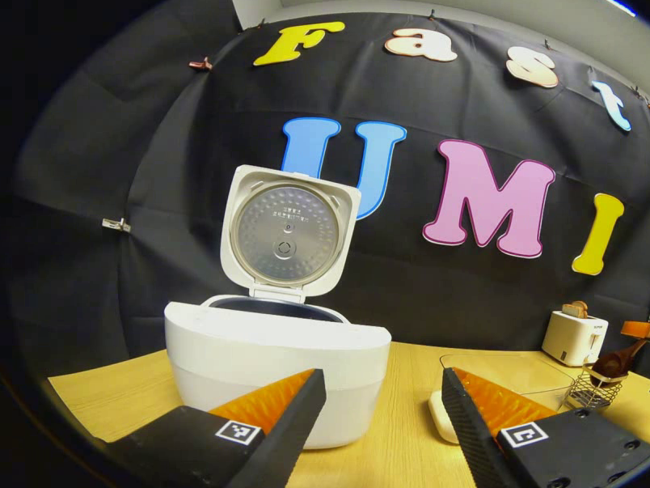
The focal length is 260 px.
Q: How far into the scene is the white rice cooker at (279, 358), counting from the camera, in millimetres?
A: about 204 millimetres
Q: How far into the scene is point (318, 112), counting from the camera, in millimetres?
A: about 665 millimetres
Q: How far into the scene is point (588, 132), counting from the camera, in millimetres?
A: about 413 millimetres
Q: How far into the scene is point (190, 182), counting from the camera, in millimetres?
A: about 793 millimetres
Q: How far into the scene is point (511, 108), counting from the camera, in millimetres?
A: about 506 millimetres
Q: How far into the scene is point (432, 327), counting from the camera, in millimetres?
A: about 661 millimetres
